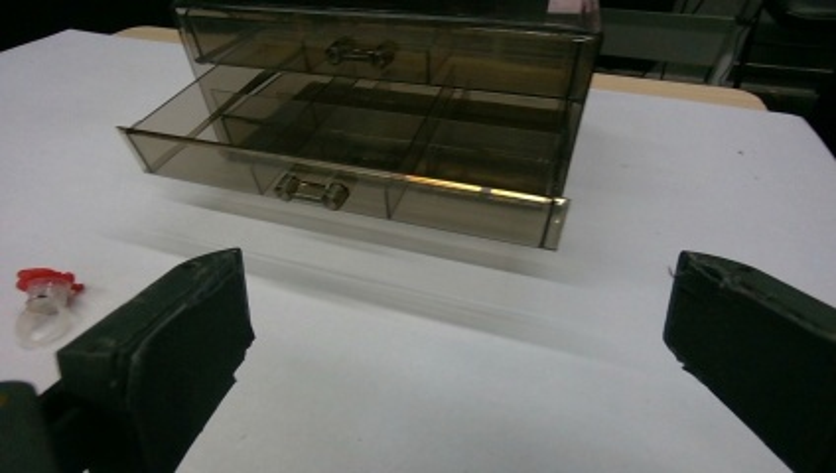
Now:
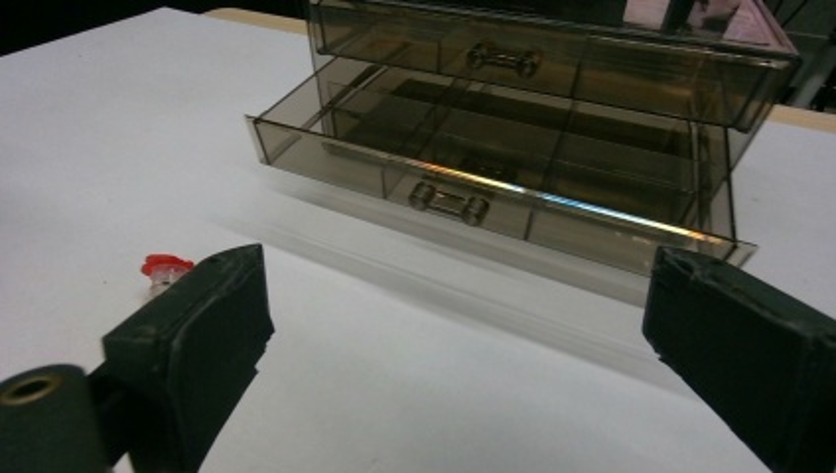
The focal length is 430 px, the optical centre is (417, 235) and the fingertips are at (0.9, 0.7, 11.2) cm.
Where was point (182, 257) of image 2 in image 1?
[60, 270]
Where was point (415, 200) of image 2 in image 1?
[280, 191]
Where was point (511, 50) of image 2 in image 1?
[367, 44]
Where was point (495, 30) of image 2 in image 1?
[351, 27]
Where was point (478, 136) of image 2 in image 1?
[358, 129]
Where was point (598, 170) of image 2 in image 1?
[473, 150]
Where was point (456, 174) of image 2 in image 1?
[318, 163]
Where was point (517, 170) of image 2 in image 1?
[398, 158]
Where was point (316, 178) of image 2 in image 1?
[198, 182]
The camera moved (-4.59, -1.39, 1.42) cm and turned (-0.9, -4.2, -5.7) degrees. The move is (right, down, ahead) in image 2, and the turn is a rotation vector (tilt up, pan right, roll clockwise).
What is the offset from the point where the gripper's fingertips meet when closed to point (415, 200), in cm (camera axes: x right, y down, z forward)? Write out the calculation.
In image 1: (280, 191)
Lens distortion: small
Corrected for the turn = (280, 191) rotated by (0.9, 4.2, 5.7) degrees = (319, 174)
Shift in x = 319 - 415 = -96 px
Pixels from centre = 319 - 417 = -98 px
Depth = (focal length × move right - pixels from centre × move ahead) / shift = (430 × (-4.59) - (-98) × 1.42) / (-96) = (-1973.7 - (-139.16)) / (-96) = -1834.54 / (-96) = 19.1 cm
Right of the camera = (x - centre x) × depth / focal length = (415 - 417) × 19.1 / 430 = -0.1 cm
Down from the camera = (y - centre y) × depth / focal length = (200 - 235) × 19.1 / 430 = -1.6 cm
From the fingertips = (right, down, depth) - fingertips = (-0.1, -1.6, 19.1) - (0.9, 0.7, 11.2) = (-1.0, -2.3, 7.9) cm
Between the fingers? no
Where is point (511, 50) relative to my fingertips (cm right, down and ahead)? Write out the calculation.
In image 1: (367, 44)
Lens distortion: small
Corrected for the turn = (367, 44) rotated by (0.9, 4.2, 5.7) degrees = (418, 34)
Shift in x = 418 - 511 = -93 px
Pixels from centre = 418 - 417 = 1 px
Depth = (focal length × move right - pixels from centre × move ahead) / shift = (430 × (-4.59) - 1 × 1.42) / (-93) = (-1973.7 - 1.42) / (-93) = -1975.12 / (-93) = 21.2 cm
Right of the camera = (x - centre x) × depth / focal length = (511 - 417) × 21.2 / 430 = 4.6 cm
Down from the camera = (y - centre y) × depth / focal length = (50 - 235) × 21.2 / 430 = -9.1 cm
From the fingertips = (right, down, depth) - fingertips = (4.6, -9.1, 21.2) - (0.9, 0.7, 11.2) = (3.7, -9.8, 10.0) cm
Between the fingers? no
